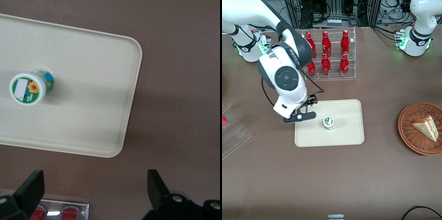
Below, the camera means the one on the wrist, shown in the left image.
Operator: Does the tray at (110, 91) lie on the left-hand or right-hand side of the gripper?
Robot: Right.
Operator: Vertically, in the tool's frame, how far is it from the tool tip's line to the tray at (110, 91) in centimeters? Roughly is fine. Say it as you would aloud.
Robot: Up six centimetres.
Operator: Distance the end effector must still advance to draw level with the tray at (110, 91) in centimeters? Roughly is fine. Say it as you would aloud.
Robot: Twenty-three centimetres.
